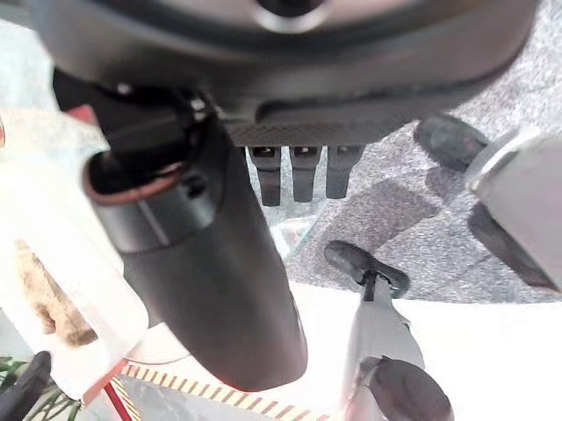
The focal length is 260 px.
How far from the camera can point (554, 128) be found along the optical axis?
1.484 feet

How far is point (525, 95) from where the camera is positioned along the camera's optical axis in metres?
0.456

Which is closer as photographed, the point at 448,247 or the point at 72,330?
the point at 72,330

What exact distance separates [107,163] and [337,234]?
2.056 feet

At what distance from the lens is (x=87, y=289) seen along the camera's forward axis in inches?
14.34

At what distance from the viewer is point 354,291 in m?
0.688

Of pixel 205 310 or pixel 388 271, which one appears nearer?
pixel 205 310

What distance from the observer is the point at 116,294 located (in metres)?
0.385

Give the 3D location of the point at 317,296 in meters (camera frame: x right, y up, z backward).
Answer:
(0.106, -0.219, -0.738)

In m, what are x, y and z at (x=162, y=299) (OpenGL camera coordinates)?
(-0.033, -0.023, -0.076)

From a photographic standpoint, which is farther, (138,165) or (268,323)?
(268,323)

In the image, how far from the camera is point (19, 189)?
397 mm

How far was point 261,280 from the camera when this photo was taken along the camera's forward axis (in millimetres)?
84

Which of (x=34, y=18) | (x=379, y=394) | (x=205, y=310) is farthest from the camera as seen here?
(x=379, y=394)

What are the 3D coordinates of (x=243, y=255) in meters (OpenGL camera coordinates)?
(-0.011, -0.011, -0.077)

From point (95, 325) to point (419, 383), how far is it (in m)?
0.396

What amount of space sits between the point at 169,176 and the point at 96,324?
384mm

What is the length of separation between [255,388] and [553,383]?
847 mm

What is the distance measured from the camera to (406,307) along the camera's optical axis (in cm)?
65.1

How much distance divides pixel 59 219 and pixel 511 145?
582mm

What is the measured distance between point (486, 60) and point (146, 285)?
3.65 inches

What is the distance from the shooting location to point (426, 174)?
1.798ft

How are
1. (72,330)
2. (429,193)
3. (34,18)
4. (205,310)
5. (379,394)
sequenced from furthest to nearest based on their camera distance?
(429,193)
(72,330)
(379,394)
(205,310)
(34,18)
